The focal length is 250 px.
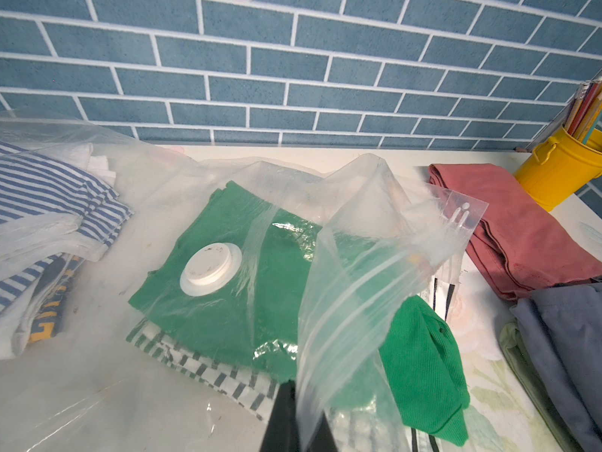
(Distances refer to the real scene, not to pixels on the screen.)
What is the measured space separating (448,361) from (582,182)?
0.427 metres

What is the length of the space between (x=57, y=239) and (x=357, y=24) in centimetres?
44.7

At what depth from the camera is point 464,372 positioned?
277 mm

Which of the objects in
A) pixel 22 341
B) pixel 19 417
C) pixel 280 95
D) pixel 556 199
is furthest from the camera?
pixel 556 199

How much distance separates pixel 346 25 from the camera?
364mm

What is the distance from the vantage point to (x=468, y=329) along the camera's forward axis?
1.005 feet

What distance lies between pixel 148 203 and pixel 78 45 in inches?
7.94

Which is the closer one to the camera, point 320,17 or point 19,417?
point 19,417

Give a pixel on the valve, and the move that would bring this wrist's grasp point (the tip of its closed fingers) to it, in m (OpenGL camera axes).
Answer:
(211, 267), offset (-0.083, 0.015, -0.144)

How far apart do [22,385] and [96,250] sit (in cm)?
12.3

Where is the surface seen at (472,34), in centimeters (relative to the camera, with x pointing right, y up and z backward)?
(27.2, 28.4, -41.4)

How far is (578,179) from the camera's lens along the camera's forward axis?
426 millimetres

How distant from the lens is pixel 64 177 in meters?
0.301

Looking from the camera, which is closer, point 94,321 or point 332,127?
point 94,321

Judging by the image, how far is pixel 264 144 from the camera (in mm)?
478

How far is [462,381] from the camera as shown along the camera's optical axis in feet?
0.743

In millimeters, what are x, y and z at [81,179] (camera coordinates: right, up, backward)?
(-276, 54, -312)

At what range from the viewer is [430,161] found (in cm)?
51.7

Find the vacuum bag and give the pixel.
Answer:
(356, 274)
